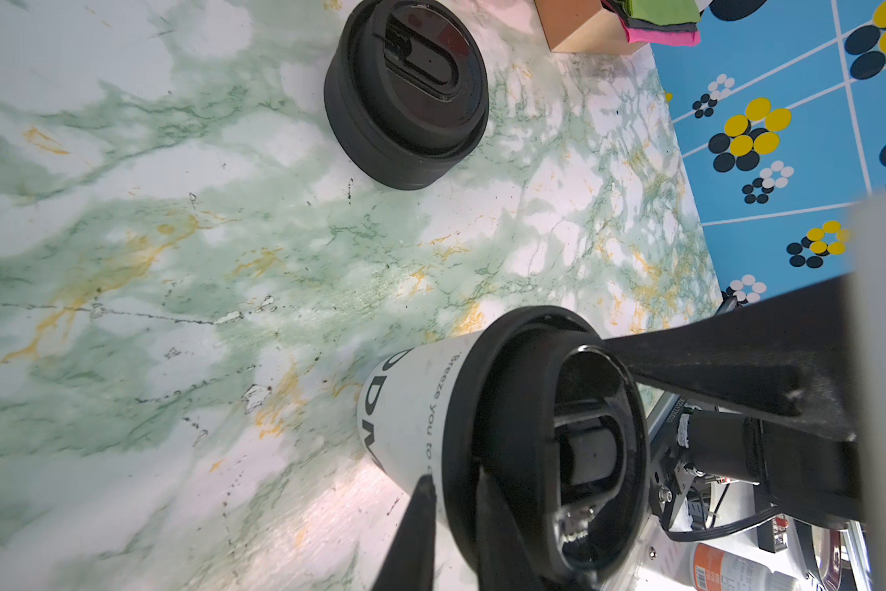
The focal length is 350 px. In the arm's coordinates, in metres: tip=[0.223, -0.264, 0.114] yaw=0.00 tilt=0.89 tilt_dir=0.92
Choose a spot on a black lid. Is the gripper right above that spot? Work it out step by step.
Black lid: pixel (405, 88)
Where the gripper would land: (448, 492)
Gap right in the image ~ 0.013 m (measured parallel to the ground, though from here the point appears left of the landing spot)
Gap up in the image ~ 0.158 m
Image right, in the arm's axes = (cos(yaw), sin(yaw)) = (cos(0.00), sin(0.00)) = (1.000, 0.000)
Image up, in the arm's axes = (-sin(yaw), cos(yaw)) = (0.000, 1.000)
Move = gap right * image right + gap up * image up = 0.013 * (1.000, 0.000) + 0.158 * (0.000, 1.000) = (0.013, 0.158) m
Goal = tip + move = (0.223, -0.264) + (0.013, 0.158) = (0.236, -0.106) m
Distance to move = sqrt(0.013**2 + 0.158**2) = 0.159 m
Lined up (within 0.02 m)? 0.159 >= 0.02, so no
